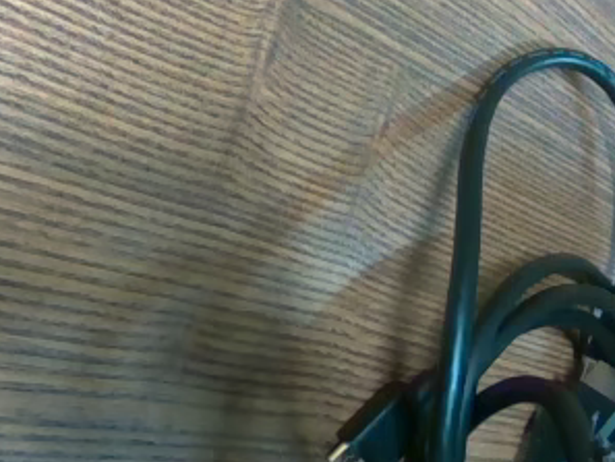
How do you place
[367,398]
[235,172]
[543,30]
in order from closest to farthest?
[235,172], [367,398], [543,30]

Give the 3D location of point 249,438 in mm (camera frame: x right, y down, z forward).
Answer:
(-13, 45, 146)

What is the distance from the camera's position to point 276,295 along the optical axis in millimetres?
147

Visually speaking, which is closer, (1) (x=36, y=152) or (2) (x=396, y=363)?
(1) (x=36, y=152)

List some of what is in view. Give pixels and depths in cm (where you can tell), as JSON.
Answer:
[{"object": "cables", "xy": [473, 307]}, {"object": "pale-tipped plug", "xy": [363, 448], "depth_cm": 16.0}]

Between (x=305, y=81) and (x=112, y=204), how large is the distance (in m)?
0.051

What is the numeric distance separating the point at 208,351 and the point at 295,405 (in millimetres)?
28

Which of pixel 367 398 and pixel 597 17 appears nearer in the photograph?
pixel 367 398

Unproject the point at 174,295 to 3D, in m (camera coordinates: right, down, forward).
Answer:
(-0.026, 0.013, 0.132)

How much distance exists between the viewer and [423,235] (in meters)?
0.174

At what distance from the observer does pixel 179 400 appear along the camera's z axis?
135mm

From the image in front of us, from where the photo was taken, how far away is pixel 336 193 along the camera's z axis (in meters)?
0.154

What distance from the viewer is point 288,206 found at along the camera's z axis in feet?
0.481

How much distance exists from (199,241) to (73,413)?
40 millimetres

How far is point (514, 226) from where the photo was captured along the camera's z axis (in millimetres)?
197

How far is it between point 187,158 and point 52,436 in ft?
0.187

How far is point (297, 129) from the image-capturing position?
0.479 ft

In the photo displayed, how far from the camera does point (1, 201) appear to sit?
0.110m
